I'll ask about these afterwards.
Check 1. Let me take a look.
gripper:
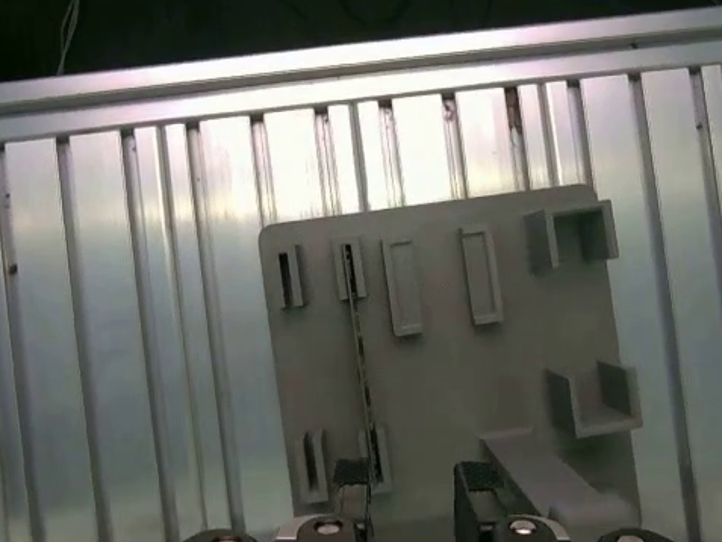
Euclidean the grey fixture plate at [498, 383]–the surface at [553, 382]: 3.2cm.
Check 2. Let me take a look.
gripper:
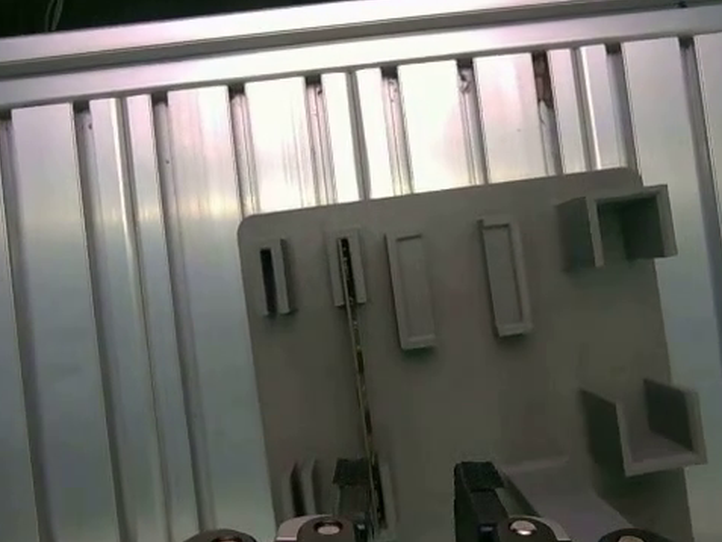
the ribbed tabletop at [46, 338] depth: 30.5cm.
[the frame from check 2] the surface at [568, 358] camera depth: 30.0cm.
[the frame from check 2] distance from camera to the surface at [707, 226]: 30.8cm.
